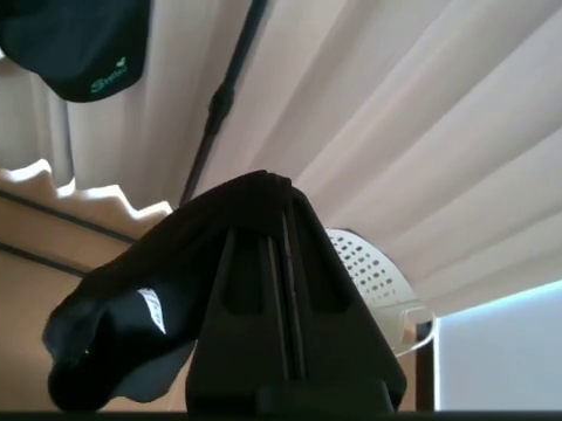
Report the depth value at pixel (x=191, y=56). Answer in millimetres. 809 millimetres
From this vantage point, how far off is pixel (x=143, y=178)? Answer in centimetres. 113 centimetres
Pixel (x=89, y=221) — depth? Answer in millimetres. 1241 millimetres
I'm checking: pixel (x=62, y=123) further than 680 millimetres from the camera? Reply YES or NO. YES
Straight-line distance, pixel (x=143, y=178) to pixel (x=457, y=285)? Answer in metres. 1.05 metres
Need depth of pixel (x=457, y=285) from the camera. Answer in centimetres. 129 centimetres
